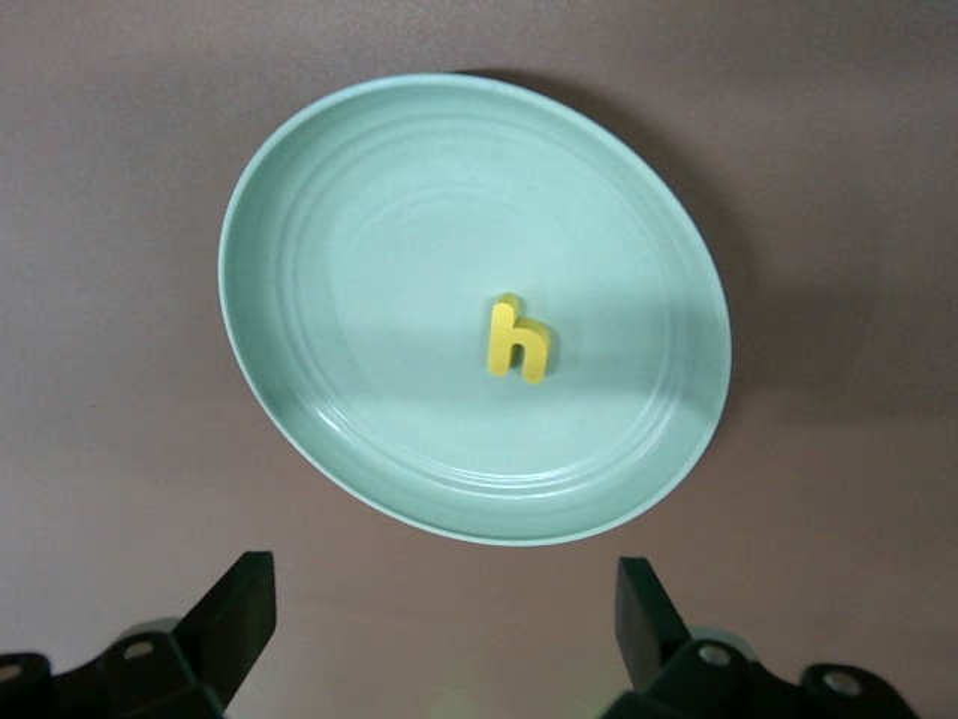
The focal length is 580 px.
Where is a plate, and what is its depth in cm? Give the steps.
Position in the image: (416, 198)
Edge pixels: (235, 189), (714, 429)
Size in pixels = sqrt((714 - 235)^2 + (429 - 189)^2) = 536 px
Physical size: about 19.2 cm
Depth = focal length * physical size / size in pixels = 580 * 19.2 / 536 = 20.8 cm
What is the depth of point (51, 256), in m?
0.290
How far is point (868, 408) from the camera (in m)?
0.216
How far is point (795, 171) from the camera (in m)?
0.182
